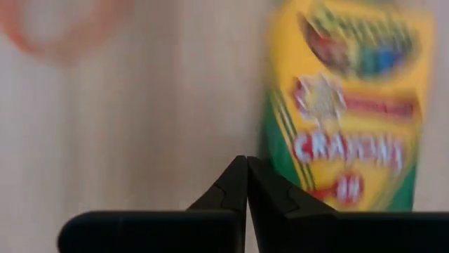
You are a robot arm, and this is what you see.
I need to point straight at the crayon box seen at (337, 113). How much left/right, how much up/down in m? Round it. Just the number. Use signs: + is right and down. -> 0.04, -0.03
